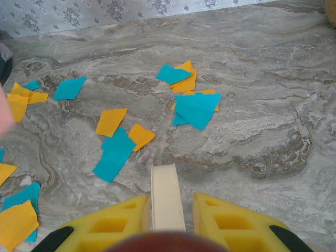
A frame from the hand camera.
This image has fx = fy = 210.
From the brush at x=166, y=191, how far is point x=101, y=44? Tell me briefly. Around 17.7 inches.
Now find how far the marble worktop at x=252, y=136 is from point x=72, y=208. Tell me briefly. Around 11.5 inches, point to point.
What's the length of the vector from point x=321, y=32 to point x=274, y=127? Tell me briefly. About 9.7 inches, straight-line.
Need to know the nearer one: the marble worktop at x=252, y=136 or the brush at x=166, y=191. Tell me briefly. The brush is closer to the camera.
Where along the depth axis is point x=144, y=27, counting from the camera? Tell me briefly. The camera is 19.8 inches from point x=144, y=27.
